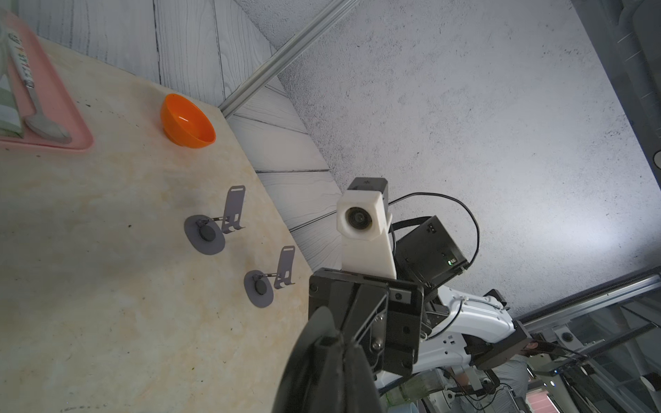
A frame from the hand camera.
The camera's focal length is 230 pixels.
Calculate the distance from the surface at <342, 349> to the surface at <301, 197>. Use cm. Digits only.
72.3
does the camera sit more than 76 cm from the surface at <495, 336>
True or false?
False.
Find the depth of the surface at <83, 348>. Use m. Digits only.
0.255
